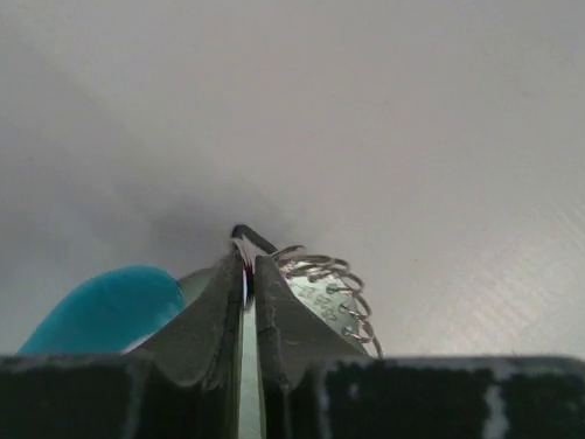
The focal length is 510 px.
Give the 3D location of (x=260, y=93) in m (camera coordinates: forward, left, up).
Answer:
(0.219, 0.014, 0.055)

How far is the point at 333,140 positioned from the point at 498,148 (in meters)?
0.076

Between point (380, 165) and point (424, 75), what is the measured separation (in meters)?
0.046

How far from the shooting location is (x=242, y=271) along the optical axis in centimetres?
13.0

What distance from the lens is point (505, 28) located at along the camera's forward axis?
23.8 centimetres

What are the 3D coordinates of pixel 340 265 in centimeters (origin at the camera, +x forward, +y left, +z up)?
(22.1, -2.0, -2.0)

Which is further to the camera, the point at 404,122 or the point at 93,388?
the point at 404,122

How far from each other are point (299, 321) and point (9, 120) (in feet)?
0.563

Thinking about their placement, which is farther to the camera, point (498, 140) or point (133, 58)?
point (498, 140)

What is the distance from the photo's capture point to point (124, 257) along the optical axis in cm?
20.7

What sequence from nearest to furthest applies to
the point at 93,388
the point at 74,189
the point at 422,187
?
the point at 93,388, the point at 74,189, the point at 422,187

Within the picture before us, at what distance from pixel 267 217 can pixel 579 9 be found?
17.8 centimetres

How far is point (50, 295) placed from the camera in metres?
0.201

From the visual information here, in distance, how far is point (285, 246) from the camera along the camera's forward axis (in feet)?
0.713

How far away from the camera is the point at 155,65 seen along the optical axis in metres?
0.212

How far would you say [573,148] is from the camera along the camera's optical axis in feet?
0.787

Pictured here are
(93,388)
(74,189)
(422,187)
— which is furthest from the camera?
(422,187)

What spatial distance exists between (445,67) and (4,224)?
204mm

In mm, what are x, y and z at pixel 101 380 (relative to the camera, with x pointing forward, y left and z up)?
(32, 12, -10)

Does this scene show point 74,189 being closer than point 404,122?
Yes

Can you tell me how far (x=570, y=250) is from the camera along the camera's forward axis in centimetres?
23.7

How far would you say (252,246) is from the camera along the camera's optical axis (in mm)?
215

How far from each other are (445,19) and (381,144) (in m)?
0.066
